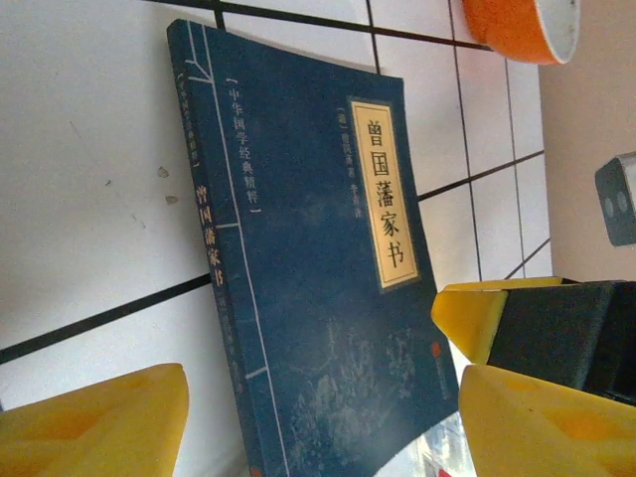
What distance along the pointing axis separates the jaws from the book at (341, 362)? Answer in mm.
54 mm
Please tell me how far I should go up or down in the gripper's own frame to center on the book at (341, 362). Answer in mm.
down 44 mm
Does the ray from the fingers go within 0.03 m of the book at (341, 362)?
no
